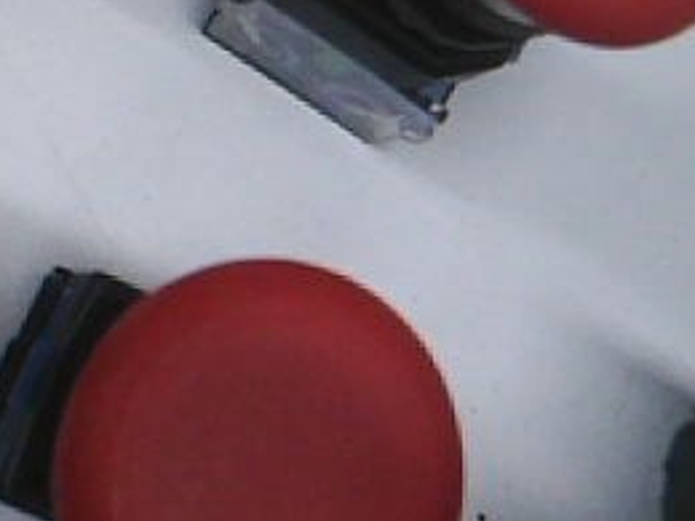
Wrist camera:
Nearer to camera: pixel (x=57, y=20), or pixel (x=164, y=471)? Pixel (x=164, y=471).
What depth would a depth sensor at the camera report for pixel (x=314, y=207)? 20.6 cm.
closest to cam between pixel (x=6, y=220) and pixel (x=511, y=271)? Pixel (x=6, y=220).
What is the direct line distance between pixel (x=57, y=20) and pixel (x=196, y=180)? 3.2 cm.
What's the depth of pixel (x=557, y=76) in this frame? 22.4 cm.
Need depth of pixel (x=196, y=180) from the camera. 19.8 cm.
